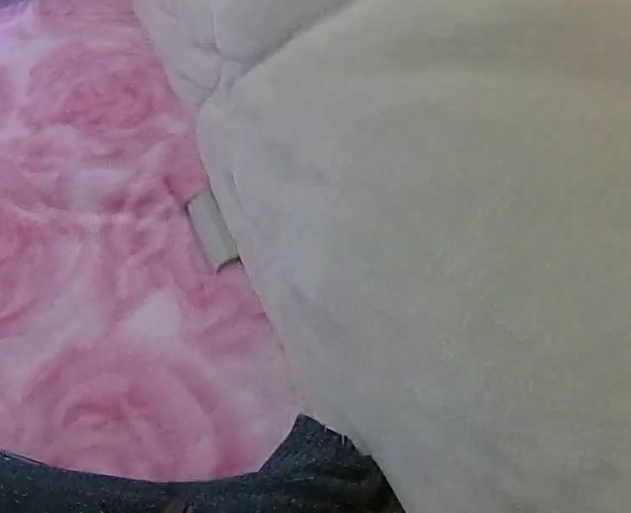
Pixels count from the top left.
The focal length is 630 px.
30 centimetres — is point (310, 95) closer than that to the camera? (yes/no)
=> Yes
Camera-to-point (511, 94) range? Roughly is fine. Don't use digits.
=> Eleven centimetres
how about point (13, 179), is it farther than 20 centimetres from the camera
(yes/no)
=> Yes
